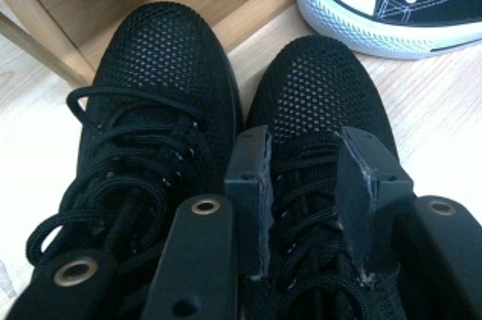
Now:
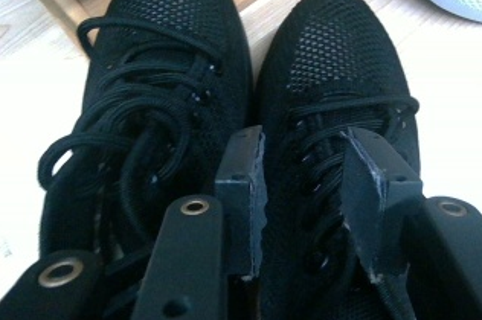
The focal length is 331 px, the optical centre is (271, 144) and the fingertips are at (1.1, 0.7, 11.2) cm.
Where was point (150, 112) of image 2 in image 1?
[134, 177]
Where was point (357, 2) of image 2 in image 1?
[339, 48]
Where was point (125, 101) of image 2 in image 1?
[111, 168]
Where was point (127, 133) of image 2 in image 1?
[111, 203]
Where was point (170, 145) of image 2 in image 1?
[151, 211]
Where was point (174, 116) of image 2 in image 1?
[158, 179]
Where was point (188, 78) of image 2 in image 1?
[171, 139]
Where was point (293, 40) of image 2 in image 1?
[277, 89]
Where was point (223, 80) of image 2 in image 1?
[207, 133]
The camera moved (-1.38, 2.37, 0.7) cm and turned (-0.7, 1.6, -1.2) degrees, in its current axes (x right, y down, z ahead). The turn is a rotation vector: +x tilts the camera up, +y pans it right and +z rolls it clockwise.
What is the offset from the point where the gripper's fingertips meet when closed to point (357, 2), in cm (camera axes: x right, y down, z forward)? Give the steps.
Match in image 1: (339, 48)
Lens distortion: small
Corrected for the turn = (339, 48) rotated by (0.7, -1.6, 1.2) degrees = (332, 45)
Shift in y = 45 − 2 = 43 px
Pixels from centre = 45 − 144 = -99 px
Depth = (focal length × move down − pixels from centre × move ahead) / shift = (331 × 2.37 − (-99) × 0.7) / 43 = (784.47 − (-69.3)) / 43 = 853.77 / 43 = 19.9 cm
Right of the camera = (x − centre x) × depth / focal length = (357 − 271) × 19.9 / 331 = 5.2 cm
Down from the camera = (y − centre y) × depth / focal length = (2 − 144) × 19.9 / 331 = -8.5 cm
From the fingertips = (right, down, depth) − fingertips = (5.2, -8.5, 19.9) − (1.1, 0.7, 11.2) = (4.1, -9.2, 8.7) cm
Between the fingers? no
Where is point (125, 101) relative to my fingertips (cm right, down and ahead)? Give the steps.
Match in image 1: (111, 168)
Lens distortion: small
Corrected for the turn = (111, 168) rotated by (0.7, -1.6, 1.2) degrees = (99, 161)
Shift in y = 161 − 101 = 60 px
Pixels from centre = 161 − 144 = 17 px
Depth = (focal length × move down − pixels from centre × move ahead) / shift = (331 × 2.37 − 17 × 0.7) / 60 = (784.47 − 11.9) / 60 = 772.57 / 60 = 12.9 cm
Right of the camera = (x − centre x) × depth / focal length = (125 − 271) × 12.9 / 331 = -5.7 cm
Down from the camera = (y − centre y) × depth / focal length = (101 − 144) × 12.9 / 331 = -1.7 cm
From the fingertips = (right, down, depth) − fingertips = (-5.7, -1.7, 12.9) − (1.1, 0.7, 11.2) = (-6.8, -2.4, 1.7) cm
Between the fingers? no
